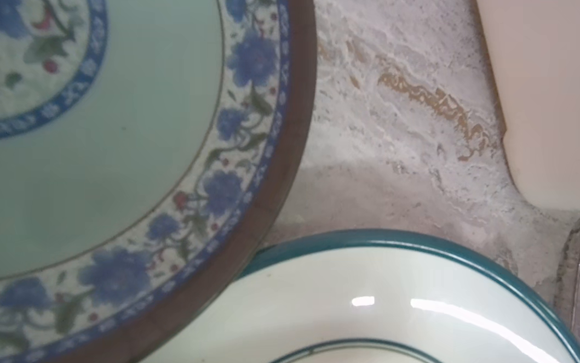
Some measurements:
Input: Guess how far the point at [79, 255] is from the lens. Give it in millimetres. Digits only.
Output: 89
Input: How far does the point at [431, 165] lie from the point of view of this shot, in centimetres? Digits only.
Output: 14.1
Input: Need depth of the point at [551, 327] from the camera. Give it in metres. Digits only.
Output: 0.118
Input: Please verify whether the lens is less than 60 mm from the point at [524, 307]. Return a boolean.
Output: False
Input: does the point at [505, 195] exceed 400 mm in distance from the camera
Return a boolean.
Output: False
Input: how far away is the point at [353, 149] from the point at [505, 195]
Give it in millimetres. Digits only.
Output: 88
